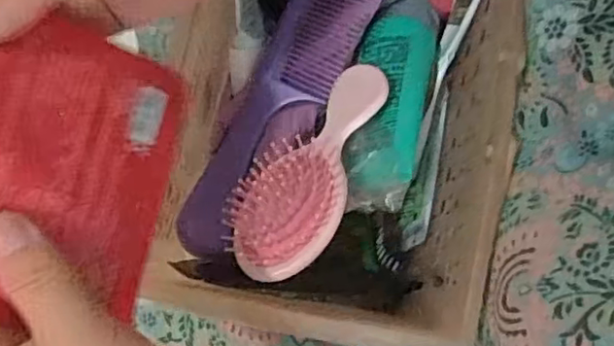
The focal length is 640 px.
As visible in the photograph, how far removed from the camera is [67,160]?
0.244m

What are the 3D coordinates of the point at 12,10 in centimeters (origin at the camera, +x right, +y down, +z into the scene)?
(-10.0, -5.5, 21.6)

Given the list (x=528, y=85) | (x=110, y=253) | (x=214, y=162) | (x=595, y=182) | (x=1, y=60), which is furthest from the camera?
(x=214, y=162)

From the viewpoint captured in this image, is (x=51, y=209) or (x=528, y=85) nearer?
(x=51, y=209)

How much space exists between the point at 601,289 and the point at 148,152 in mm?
200

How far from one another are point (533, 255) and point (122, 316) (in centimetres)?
18.5

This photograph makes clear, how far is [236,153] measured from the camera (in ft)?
1.224

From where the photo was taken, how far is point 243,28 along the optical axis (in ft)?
1.220

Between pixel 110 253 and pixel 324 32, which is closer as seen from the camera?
pixel 110 253

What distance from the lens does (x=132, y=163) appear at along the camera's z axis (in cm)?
26.5

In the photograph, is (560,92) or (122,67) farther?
(560,92)

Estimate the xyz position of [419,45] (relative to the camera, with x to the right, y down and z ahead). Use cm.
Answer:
(6.8, -7.7, 38.6)

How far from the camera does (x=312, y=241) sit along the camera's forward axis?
0.328 m

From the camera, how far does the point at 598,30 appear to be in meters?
0.304

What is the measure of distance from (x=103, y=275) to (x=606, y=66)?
0.244 meters

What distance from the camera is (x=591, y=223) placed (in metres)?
0.280

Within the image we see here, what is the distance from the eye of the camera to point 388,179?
1.125 feet

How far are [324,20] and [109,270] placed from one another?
0.205 metres

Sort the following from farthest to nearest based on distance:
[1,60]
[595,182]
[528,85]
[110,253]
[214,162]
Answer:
[214,162] > [528,85] > [595,182] > [110,253] > [1,60]

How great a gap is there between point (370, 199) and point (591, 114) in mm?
118

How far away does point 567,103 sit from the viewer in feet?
1.031

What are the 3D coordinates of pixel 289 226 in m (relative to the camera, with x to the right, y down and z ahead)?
(-0.009, 0.028, 0.330)

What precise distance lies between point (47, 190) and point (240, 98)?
0.517 ft
